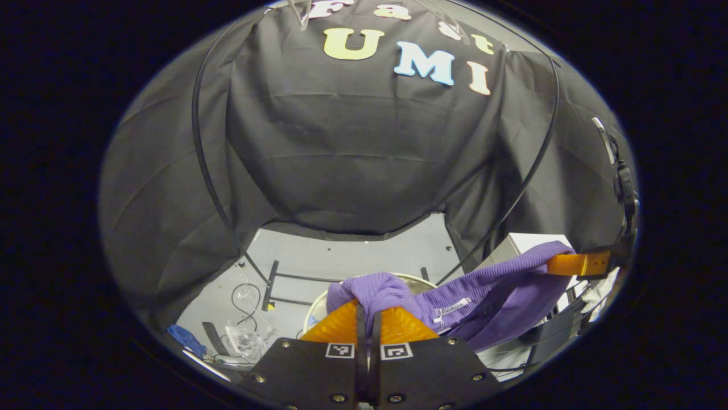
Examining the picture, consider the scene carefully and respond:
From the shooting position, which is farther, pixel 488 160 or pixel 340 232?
pixel 340 232

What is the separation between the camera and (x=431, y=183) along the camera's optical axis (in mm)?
1099

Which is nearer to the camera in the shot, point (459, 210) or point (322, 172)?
point (322, 172)

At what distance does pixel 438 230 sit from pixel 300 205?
105.5 cm

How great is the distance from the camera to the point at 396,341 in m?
0.070

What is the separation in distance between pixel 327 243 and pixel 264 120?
983 mm

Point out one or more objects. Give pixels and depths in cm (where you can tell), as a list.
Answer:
- clear plastic bag (245, 339)
- hamper (315, 304)
- purple ribbed garment (489, 285): 15.7 cm

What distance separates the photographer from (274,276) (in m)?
0.959

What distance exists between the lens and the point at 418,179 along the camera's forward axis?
1065mm

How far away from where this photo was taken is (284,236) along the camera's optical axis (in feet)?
4.142

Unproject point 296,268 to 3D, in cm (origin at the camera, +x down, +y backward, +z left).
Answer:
(45.5, -104.9, 43.5)

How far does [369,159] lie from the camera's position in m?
0.950

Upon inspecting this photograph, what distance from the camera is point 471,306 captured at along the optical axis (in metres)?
0.151

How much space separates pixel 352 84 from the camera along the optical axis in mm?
682

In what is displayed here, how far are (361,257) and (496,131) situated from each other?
130.1 cm

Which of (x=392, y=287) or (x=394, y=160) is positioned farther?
(x=394, y=160)

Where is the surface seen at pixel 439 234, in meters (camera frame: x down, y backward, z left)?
(0.252, -1.305, -0.586)

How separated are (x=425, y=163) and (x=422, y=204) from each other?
35.5cm
